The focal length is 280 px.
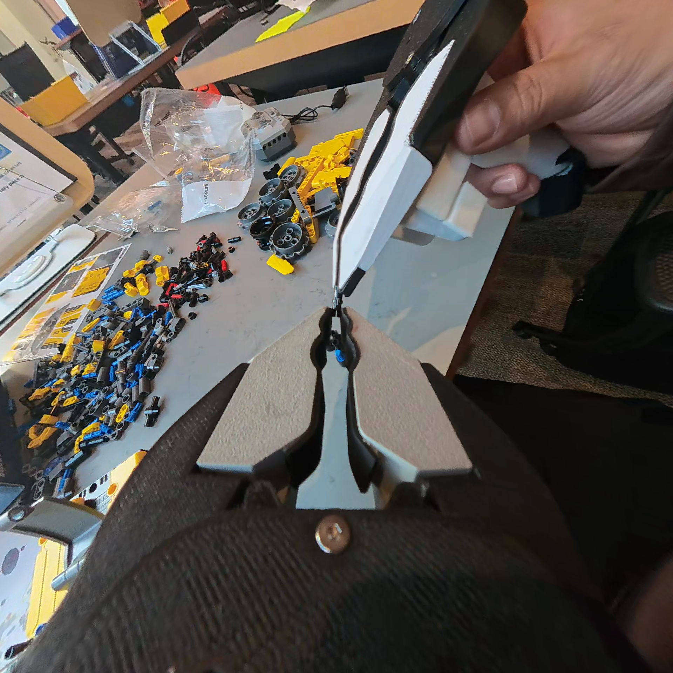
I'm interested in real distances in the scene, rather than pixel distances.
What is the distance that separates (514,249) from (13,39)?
7.508m

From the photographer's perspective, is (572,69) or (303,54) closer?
(572,69)

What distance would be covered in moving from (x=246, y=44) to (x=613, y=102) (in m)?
0.648

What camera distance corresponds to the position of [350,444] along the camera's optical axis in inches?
3.15

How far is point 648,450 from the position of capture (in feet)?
0.630

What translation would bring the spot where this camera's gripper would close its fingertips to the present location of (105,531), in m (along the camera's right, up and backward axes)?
(-0.044, -0.052, 0.099)

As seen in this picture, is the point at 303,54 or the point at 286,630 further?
the point at 303,54

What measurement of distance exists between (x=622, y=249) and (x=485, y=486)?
26.60 inches

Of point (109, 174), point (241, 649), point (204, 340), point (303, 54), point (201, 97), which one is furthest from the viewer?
point (109, 174)

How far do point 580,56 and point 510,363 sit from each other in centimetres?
82.3

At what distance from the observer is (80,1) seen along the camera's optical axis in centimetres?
121.9

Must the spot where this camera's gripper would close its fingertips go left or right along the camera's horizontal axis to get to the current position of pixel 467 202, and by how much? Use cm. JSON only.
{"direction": "right", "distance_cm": 6.2}

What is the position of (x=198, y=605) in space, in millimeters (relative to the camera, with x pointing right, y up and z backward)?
(-21, -40, -42)

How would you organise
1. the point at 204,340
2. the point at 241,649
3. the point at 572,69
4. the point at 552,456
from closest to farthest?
1. the point at 241,649
2. the point at 572,69
3. the point at 552,456
4. the point at 204,340

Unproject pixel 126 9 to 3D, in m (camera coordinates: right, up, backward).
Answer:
(-1.013, 1.578, -1.363)

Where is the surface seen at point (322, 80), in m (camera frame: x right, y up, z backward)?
(-0.026, 0.467, -0.516)

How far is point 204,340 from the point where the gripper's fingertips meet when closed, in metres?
0.161

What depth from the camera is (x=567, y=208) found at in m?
0.169

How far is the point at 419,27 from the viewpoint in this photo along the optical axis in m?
0.140

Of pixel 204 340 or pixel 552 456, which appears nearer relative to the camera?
pixel 552 456

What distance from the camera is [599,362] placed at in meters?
0.643

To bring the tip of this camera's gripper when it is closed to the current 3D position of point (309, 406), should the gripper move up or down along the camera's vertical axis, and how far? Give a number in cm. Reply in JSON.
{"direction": "down", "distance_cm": 3.5}

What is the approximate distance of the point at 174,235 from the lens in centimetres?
39.0

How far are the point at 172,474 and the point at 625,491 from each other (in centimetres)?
26.2

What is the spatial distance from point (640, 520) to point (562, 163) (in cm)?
21.6

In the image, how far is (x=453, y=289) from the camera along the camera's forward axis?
0.650 ft

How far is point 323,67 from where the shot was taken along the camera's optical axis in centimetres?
48.4
